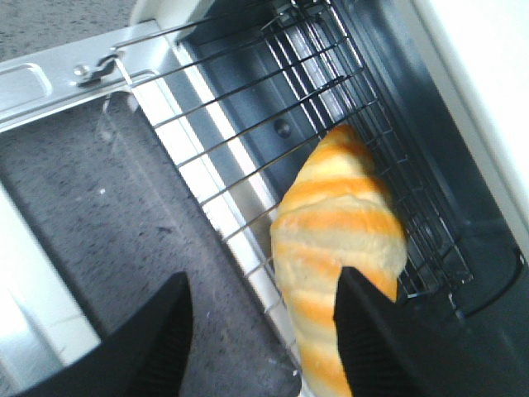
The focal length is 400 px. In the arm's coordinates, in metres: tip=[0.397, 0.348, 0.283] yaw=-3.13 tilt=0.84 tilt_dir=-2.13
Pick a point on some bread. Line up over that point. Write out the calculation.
Bread: at (335, 222)
Going straight down, the gripper lands at: (132, 316)
Offset right in the image ≈ 0.067 m
Offset up in the image ≈ 0.039 m
Image right, in the arm's axes = (cos(yaw), sin(yaw)) = (cos(-3.13), sin(-3.13)) = (-1.000, -0.012)
Image up, in the arm's axes = (-sin(yaw), cos(yaw)) = (0.012, -1.000)
Move = offset right × image right + offset up × image up = 0.067 × (-1.000, -0.012) + 0.039 × (0.012, -1.000) = (-0.067, -0.040) m
Goal = tip + move = (0.397, 0.348) + (-0.067, -0.040) = (0.330, 0.308) m
Distance to move = √((-0.067)² + (-0.040)²) = 0.078 m
Lined up already (within 0.02 m)? 0.078 ≥ 0.02, so no
